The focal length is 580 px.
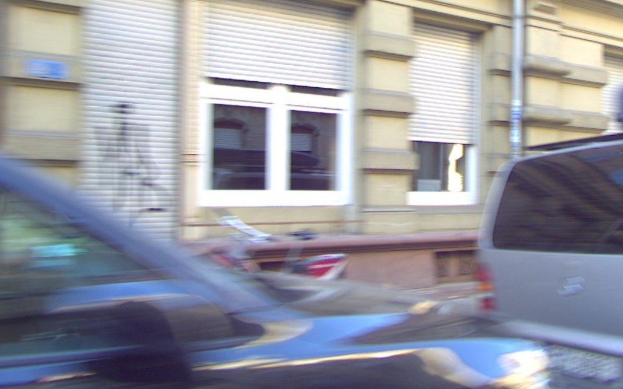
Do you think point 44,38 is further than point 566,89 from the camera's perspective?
No

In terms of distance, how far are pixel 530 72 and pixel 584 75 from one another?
1221 mm

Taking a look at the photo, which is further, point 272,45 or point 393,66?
point 393,66

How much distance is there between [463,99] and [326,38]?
223cm

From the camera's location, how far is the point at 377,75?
6.92 meters

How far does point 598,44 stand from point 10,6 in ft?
25.7

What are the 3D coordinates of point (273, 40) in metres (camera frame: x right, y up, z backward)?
(-0.43, 1.67, -6.56)

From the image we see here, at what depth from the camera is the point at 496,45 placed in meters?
7.84

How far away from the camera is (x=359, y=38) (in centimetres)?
679

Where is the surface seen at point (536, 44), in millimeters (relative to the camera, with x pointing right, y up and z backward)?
(3111, 1993, -7870)

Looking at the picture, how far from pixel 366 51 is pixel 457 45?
1.75m

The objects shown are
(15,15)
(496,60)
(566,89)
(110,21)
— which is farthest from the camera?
(566,89)

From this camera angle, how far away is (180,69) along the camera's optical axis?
19.9 feet

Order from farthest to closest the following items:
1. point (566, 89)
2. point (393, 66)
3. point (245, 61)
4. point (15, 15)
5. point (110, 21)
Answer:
1. point (566, 89)
2. point (393, 66)
3. point (245, 61)
4. point (110, 21)
5. point (15, 15)

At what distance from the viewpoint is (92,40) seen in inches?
224

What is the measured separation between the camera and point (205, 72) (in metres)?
6.28

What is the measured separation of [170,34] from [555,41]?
5495 millimetres

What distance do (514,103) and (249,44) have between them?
369 cm

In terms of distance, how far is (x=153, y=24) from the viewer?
5915 mm

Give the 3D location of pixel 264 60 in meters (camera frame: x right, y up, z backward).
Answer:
(-0.52, 1.43, -6.51)

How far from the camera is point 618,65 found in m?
9.36

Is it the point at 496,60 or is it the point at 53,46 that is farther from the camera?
the point at 496,60

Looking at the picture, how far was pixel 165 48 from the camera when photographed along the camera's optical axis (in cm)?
603
